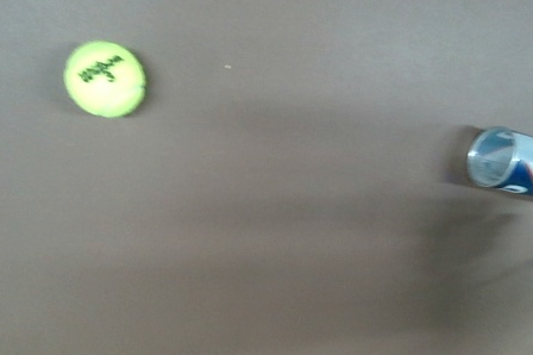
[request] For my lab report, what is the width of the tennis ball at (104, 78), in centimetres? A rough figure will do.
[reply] 7
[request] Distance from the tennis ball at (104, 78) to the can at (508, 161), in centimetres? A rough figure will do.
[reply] 45
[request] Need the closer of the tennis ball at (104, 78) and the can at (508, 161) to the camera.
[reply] tennis ball
